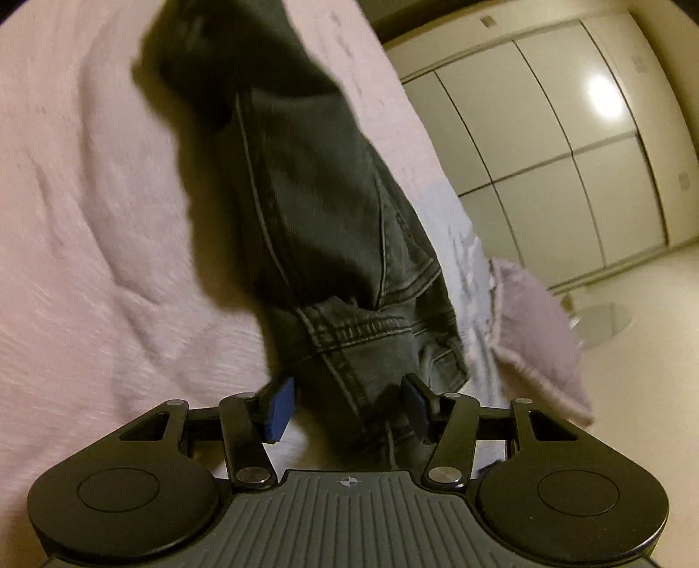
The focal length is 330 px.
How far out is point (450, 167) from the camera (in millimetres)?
1768

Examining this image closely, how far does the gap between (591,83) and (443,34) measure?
38.50 inches

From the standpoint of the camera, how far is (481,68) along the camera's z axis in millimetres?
1458

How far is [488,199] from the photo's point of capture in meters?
1.767

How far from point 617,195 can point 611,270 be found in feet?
1.610

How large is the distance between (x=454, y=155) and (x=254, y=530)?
2030 millimetres

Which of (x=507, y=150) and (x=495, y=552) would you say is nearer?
(x=495, y=552)

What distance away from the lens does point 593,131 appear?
4.413 feet

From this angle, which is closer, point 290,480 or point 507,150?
point 290,480

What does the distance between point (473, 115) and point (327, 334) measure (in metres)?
1.995

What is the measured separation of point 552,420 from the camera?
7.4 cm

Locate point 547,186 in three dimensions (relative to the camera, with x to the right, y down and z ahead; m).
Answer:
(1.158, -0.710, 1.602)

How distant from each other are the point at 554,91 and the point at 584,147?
1.252ft

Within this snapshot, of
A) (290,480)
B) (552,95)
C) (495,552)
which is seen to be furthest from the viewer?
(552,95)

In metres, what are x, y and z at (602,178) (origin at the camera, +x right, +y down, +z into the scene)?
(1.512, -0.771, 1.437)

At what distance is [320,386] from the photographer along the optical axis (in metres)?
0.133

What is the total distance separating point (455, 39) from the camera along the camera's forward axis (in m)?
1.427

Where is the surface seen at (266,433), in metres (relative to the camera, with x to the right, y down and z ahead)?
(-0.026, 0.037, 0.087)

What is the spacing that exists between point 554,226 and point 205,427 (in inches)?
82.68

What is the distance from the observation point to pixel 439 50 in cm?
149.5

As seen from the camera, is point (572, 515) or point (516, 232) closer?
point (572, 515)

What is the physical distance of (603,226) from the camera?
5.067ft

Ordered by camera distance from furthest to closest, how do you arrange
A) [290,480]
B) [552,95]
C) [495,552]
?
[552,95] → [290,480] → [495,552]
